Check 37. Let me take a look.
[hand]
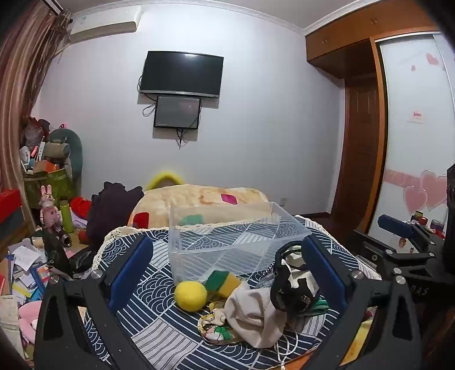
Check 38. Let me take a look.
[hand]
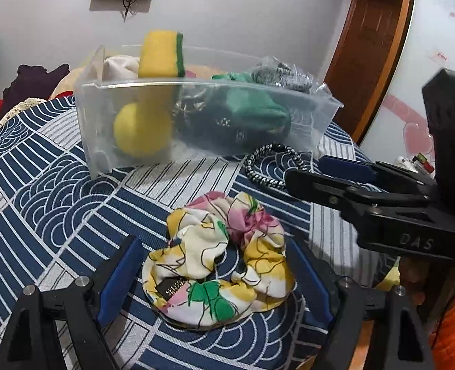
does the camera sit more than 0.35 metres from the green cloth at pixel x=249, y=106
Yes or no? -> No.
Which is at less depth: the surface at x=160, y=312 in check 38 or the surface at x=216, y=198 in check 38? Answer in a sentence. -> The surface at x=160, y=312 in check 38 is closer to the camera.
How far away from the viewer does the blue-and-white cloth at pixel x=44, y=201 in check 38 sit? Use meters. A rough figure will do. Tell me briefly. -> 0.11 metres.
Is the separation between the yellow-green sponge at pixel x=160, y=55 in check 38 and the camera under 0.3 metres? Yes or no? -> Yes.
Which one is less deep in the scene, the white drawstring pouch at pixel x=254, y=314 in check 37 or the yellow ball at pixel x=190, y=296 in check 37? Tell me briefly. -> The white drawstring pouch, I think.
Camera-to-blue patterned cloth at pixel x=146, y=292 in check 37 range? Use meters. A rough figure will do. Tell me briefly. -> Roughly 0.24 metres from the viewpoint.
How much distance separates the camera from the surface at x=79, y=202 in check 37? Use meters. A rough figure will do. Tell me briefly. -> Roughly 0.83 metres from the viewpoint.
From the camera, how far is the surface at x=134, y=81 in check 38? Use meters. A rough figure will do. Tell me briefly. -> That's 0.10 metres.
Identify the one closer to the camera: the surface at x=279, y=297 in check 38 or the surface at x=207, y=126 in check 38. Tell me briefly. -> The surface at x=279, y=297 in check 38 is the nearer one.
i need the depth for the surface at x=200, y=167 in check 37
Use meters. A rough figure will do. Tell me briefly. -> Depth: 1.69 metres.
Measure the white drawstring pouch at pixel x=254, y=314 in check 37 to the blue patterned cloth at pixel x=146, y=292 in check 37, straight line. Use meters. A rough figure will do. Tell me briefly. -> Estimated: 0.18 metres.
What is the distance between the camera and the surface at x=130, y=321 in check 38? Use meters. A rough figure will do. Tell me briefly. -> I'd estimate 0.08 metres.
